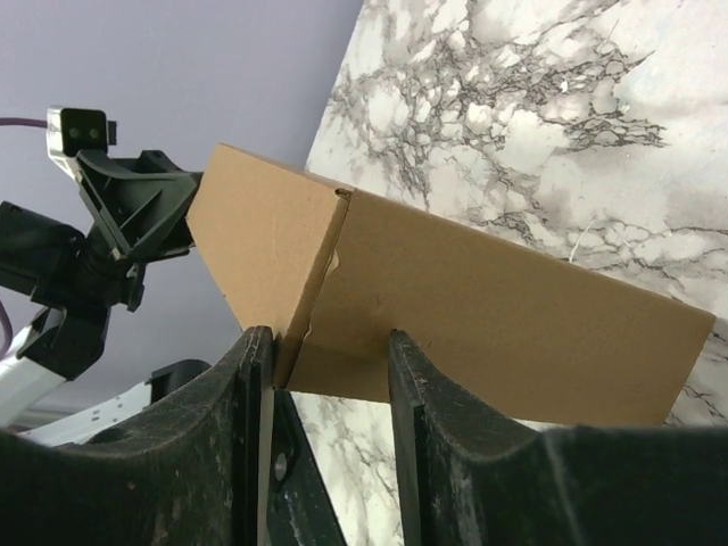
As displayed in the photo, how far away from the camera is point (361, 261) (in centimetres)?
14.0

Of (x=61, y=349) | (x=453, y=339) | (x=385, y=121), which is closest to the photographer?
(x=453, y=339)

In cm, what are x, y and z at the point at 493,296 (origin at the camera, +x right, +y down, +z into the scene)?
(4.1, 0.8, 16.0)

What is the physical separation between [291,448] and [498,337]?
44.2cm

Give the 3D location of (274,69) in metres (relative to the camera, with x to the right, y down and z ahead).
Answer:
(-0.133, -0.301, 0.731)

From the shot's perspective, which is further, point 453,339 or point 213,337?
point 213,337

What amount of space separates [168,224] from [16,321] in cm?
52.8

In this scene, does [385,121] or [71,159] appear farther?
[385,121]

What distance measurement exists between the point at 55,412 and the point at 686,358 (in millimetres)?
891

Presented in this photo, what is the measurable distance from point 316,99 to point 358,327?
2.265 ft

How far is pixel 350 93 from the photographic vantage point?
650 mm

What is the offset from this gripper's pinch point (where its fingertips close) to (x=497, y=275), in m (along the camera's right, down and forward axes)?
(0.051, -0.019, 0.010)

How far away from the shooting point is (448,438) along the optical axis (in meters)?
0.066

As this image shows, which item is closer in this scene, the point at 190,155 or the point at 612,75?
the point at 612,75

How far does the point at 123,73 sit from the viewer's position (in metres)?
0.665

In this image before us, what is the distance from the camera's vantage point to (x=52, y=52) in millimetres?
629

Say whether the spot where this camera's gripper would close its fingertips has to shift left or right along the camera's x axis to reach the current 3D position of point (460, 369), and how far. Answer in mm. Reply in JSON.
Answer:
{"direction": "right", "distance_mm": 40}

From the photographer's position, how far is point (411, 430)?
9.0 centimetres

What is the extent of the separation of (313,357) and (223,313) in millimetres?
768

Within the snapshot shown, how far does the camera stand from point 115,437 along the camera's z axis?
69 millimetres

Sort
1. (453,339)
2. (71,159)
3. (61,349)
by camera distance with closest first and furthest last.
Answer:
(453,339)
(71,159)
(61,349)

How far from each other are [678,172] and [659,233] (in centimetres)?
3.1

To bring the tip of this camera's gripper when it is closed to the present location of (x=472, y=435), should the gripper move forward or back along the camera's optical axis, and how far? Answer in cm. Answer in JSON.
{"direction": "back", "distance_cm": 7.9}

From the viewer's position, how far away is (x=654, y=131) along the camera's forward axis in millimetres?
256

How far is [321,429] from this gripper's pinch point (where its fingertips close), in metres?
0.391

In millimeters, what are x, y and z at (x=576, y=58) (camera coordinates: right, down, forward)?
(135, -136, 314)

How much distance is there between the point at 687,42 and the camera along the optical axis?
251mm
